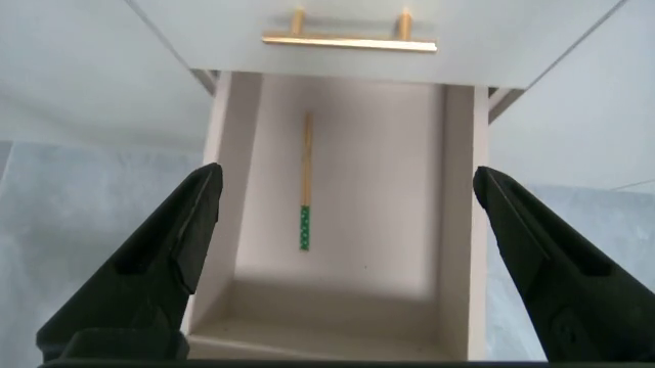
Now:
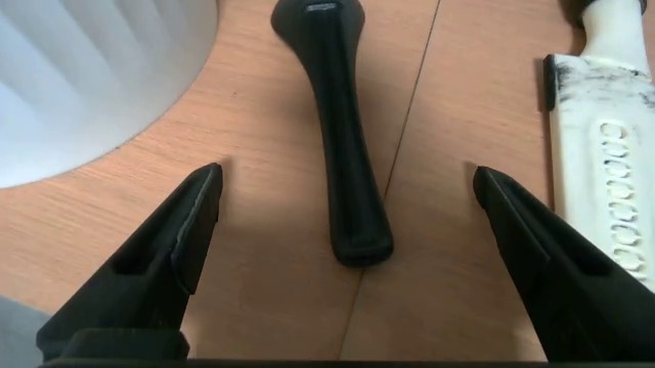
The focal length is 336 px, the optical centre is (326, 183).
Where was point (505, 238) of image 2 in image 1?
on the gripper
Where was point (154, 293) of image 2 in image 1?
on the gripper
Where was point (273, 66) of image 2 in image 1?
out of view
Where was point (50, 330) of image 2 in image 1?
on the gripper
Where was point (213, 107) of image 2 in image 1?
out of view
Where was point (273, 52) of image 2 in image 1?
out of view
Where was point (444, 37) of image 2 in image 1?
out of view
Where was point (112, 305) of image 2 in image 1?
on the gripper
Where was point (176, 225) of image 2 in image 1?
on the gripper
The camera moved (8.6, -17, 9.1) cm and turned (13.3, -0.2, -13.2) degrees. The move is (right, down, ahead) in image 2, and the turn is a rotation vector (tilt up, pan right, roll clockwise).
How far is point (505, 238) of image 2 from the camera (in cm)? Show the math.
Match in image 1: it moves with the camera, so can't triangulate
Depth by eye ≈ 10.5 cm
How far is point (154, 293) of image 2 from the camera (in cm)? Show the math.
Match in image 1: it moves with the camera, so can't triangulate
Depth by eye ≈ 7.3 cm
